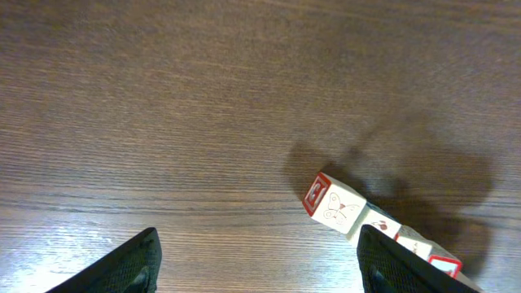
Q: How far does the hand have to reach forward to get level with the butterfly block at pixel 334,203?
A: 3.1 inches
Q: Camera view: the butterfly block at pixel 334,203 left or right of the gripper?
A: Right
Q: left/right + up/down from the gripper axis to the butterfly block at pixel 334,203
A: Right by 2.0 inches, down by 1.8 inches
